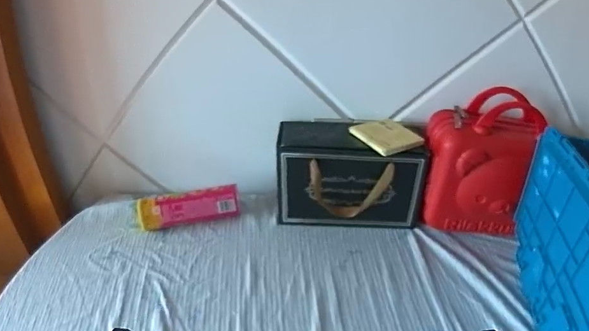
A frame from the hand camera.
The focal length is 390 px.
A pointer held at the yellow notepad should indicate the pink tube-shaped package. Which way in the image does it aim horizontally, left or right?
left

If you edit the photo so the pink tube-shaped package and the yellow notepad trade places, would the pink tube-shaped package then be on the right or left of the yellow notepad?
right

